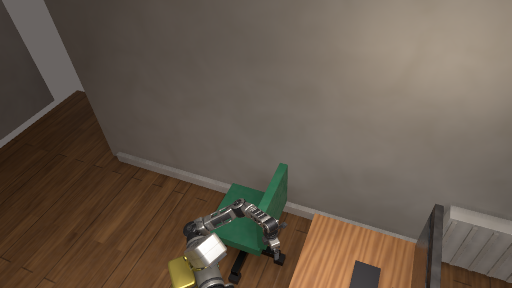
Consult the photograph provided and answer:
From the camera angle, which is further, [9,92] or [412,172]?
[9,92]

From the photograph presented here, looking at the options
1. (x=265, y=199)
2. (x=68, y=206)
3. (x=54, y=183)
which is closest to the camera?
(x=265, y=199)

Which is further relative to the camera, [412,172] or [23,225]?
[23,225]

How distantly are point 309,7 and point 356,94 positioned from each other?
0.628 meters

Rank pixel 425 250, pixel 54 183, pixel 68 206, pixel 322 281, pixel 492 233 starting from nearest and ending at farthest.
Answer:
pixel 425 250
pixel 322 281
pixel 492 233
pixel 68 206
pixel 54 183

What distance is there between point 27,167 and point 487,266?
4.521 meters

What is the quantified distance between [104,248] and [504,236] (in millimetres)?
3142

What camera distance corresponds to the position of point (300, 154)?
9.325ft

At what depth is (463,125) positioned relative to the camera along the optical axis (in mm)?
2136

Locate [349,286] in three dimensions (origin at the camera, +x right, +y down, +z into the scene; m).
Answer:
(0.538, 0.819, 2.040)

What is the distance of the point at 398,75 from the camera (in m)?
2.091

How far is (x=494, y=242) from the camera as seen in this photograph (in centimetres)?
248.8

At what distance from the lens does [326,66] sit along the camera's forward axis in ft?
7.339

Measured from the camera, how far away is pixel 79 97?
491.4 centimetres

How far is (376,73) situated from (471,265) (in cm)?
172.7

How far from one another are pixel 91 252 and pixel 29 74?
2.661 m

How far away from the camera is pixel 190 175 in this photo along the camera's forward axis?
3614 millimetres

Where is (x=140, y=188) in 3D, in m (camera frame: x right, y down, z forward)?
(-1.188, 0.458, 3.648)

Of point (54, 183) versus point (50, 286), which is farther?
point (54, 183)

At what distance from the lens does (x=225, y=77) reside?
262.2 centimetres

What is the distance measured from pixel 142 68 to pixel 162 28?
19.16 inches

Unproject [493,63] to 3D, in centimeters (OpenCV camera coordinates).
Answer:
(123.6, -41.9, 184.6)

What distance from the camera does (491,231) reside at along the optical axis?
7.983 ft
